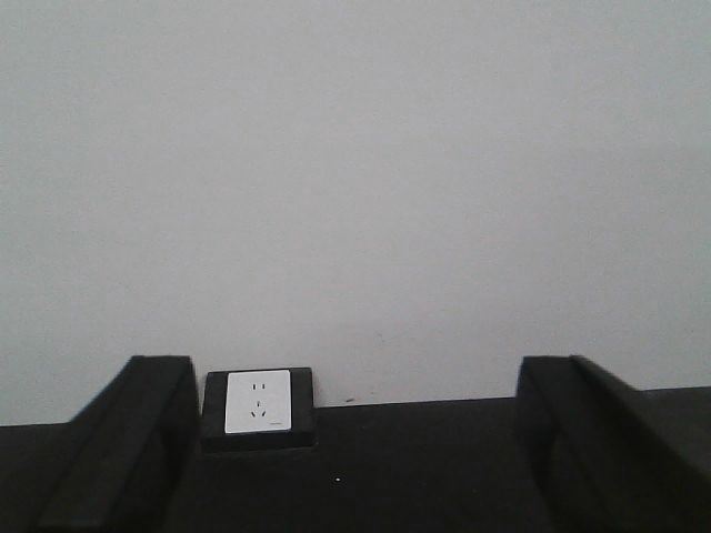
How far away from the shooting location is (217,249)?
0.73 meters

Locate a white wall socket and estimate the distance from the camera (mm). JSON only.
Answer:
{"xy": [258, 403], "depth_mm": 720}

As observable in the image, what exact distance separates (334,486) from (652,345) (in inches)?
22.49

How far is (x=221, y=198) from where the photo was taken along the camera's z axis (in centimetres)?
71.1

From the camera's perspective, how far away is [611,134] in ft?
2.48

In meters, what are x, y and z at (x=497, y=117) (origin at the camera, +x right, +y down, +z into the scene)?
(0.188, -0.173, 0.727)

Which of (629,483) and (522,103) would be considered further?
(522,103)

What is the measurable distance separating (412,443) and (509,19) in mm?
547

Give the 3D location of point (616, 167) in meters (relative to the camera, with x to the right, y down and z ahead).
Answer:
(0.365, -0.113, 0.772)

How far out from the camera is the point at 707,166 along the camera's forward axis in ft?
2.60

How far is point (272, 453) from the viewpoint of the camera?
0.67 metres

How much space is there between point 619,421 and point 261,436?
2.167 ft

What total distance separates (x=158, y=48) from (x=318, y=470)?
0.53 meters

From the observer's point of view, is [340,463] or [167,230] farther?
[167,230]

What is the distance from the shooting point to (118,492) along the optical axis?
0.253 ft

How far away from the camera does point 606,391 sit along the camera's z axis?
9.8cm

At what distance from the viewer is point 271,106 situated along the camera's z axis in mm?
684

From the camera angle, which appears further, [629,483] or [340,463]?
[340,463]
